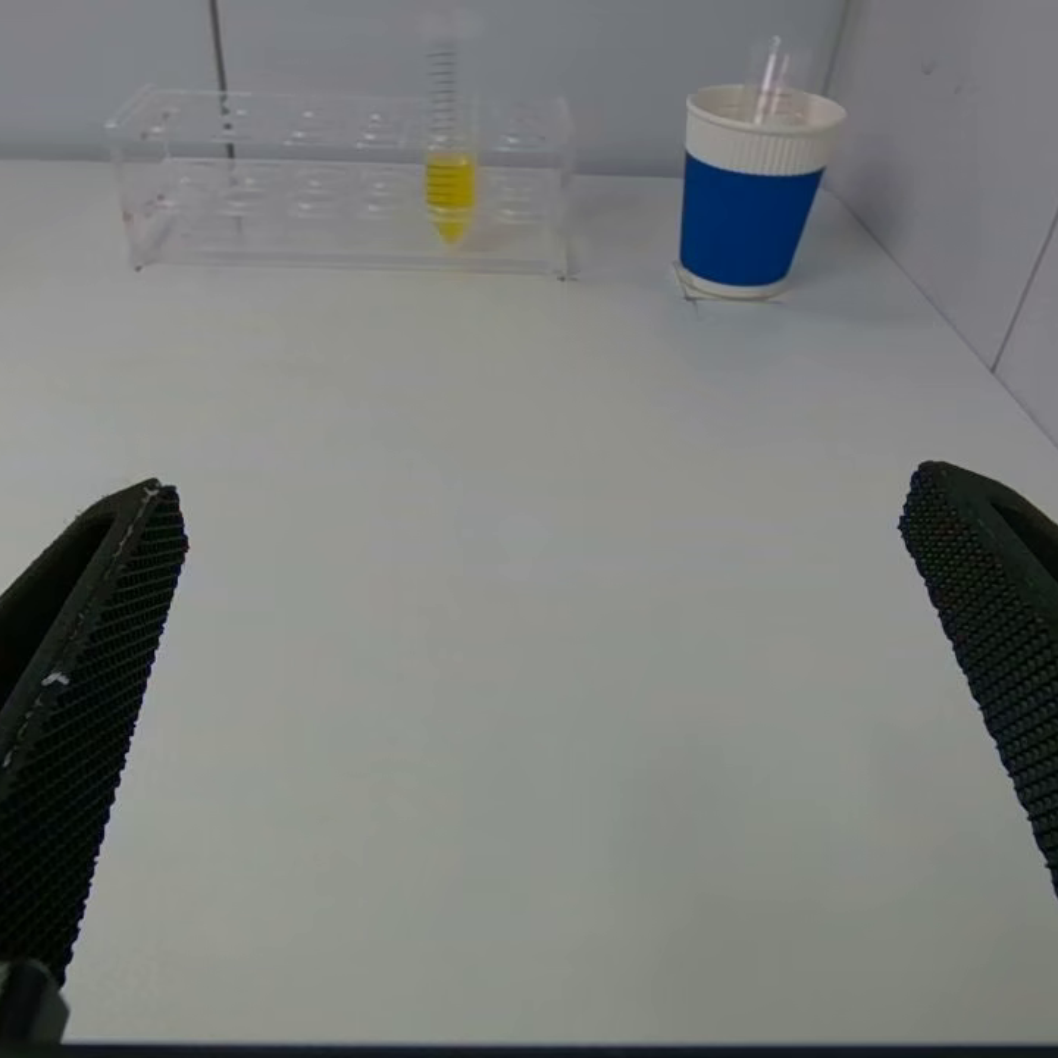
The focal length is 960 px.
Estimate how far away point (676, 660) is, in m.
0.295
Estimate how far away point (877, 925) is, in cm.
22.7
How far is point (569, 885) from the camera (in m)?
0.233
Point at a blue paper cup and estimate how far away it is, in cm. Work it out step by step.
Pixel: (753, 163)
Endpoints: (754, 299), (765, 123)
Apparent span = √((765 - 754)² + (299 - 123)²) = 176 px
Physical span ≈ 9.0 cm
Depth = focal length × physical span / apparent span = 960 × 9.0 / 176 = 49.1 cm
